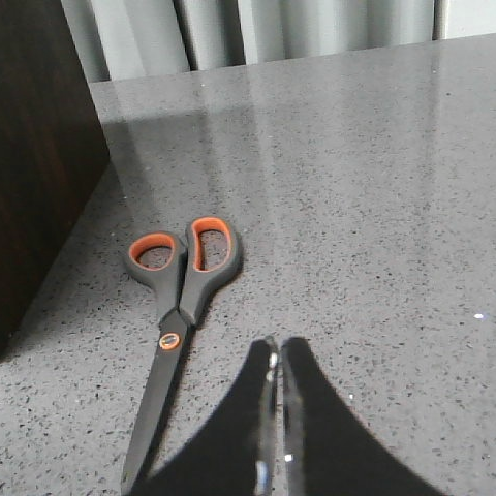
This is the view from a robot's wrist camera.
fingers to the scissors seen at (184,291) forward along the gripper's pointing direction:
17 cm
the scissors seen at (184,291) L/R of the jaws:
left
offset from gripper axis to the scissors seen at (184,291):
left by 5 cm and down by 6 cm
